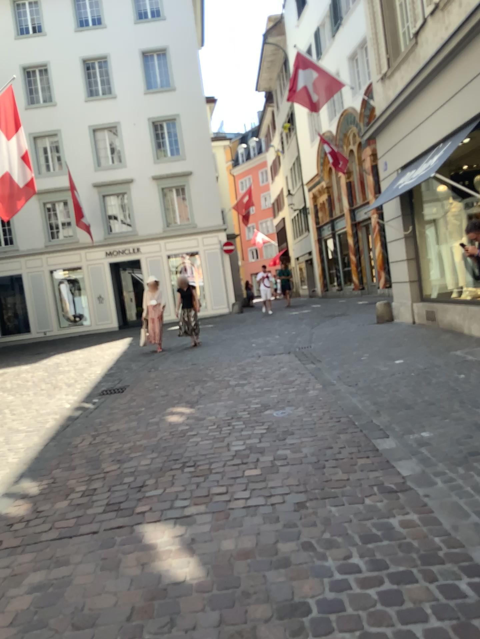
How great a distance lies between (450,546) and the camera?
93.2 inches

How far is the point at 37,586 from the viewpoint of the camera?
242 centimetres

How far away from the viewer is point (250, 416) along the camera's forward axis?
4.88m

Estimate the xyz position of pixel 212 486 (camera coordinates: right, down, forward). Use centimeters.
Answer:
(-18, 106, 331)

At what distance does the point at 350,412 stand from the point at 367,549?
240 centimetres

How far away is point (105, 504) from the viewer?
3.29m

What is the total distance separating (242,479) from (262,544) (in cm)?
87

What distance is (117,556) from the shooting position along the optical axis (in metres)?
2.58

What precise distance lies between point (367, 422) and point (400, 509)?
1652mm

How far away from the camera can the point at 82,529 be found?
117 inches

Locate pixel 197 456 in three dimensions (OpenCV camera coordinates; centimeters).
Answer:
(-32, 103, 392)

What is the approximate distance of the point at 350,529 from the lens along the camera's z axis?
2.60m

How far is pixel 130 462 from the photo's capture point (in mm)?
4035

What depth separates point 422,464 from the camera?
3.35 meters

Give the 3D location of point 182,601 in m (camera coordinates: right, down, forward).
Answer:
(-0.24, 1.14, 2.14)
